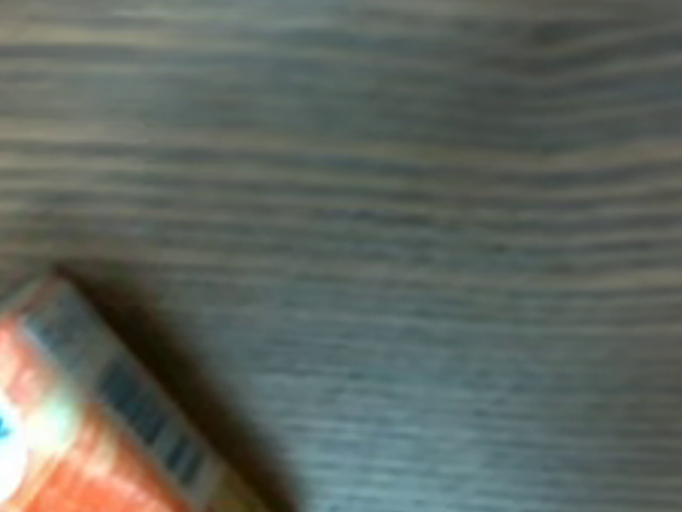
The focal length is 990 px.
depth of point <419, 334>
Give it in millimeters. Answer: I'd estimate 175 mm.
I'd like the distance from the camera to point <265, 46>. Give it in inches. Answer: 6.4 in.
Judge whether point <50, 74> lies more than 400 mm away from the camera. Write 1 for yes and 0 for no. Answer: 0
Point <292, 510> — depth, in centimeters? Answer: Depth: 18.7 cm.
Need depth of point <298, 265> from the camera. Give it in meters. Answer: It's 0.172 m away.
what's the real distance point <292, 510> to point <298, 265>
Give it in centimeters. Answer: About 5.0 cm, straight-line.
